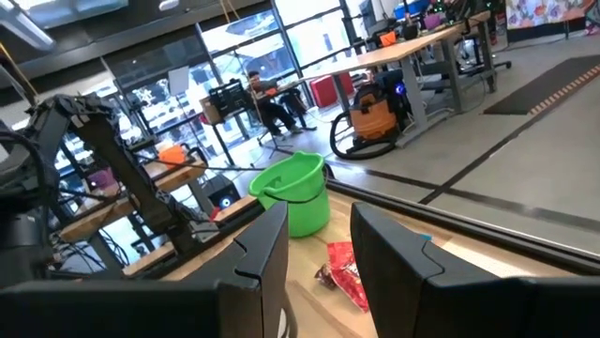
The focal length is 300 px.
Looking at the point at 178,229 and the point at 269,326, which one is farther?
the point at 178,229

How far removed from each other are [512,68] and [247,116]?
3791 mm

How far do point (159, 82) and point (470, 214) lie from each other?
4351 mm

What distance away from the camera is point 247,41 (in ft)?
15.90

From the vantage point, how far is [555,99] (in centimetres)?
271.8

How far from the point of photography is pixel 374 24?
414.2cm

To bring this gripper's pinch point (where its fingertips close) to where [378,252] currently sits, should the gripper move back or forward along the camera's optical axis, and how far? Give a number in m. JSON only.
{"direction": "back", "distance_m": 0.029}

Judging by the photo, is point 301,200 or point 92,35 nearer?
point 301,200

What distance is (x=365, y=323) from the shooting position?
39.0 cm

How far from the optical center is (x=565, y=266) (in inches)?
13.88

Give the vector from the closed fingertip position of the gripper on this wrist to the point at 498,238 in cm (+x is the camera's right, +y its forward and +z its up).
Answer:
(26.8, 31.2, -8.1)

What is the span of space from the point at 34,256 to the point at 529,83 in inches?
165.60

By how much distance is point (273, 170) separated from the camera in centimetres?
72.8

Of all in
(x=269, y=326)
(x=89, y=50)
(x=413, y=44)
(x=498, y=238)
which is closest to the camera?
(x=269, y=326)

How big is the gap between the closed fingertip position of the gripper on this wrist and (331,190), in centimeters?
70.0

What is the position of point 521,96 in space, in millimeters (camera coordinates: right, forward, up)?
(2250, 3045, 713)

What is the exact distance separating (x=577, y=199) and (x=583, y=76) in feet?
6.84

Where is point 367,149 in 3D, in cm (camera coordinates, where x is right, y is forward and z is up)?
(77.7, 342.4, 19.5)

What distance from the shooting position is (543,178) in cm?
184.2

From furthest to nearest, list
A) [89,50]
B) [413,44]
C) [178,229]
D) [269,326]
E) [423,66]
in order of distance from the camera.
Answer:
[89,50] > [423,66] > [413,44] > [178,229] > [269,326]

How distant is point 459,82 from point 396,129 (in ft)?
2.81

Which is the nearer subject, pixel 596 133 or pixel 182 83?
pixel 596 133

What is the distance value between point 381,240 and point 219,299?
0.05m

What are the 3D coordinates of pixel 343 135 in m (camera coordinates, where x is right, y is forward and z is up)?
(0.607, 4.126, 0.424)

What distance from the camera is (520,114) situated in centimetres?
273.9

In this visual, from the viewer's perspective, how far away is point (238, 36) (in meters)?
4.80

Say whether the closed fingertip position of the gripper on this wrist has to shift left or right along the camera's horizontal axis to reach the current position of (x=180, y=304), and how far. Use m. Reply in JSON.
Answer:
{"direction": "left", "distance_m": 0.024}
